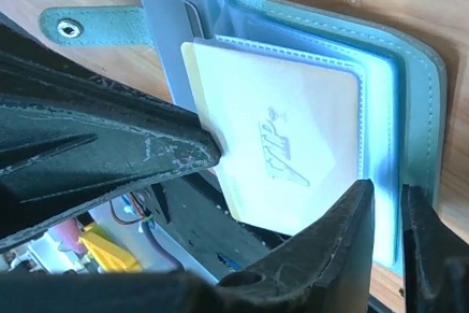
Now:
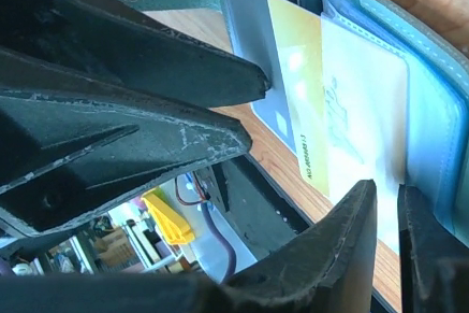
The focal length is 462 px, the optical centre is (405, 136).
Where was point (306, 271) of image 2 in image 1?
on the gripper
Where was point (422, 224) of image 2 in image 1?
on the gripper
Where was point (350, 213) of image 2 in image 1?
on the gripper
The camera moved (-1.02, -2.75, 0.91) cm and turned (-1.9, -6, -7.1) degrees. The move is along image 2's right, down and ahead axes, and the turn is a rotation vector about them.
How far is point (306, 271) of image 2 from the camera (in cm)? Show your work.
In image 1: it moves with the camera, so can't triangulate
Estimated depth ≈ 7.7 cm
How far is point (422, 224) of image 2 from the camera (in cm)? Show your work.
In image 1: it moves with the camera, so can't triangulate
Estimated depth ≈ 10.4 cm
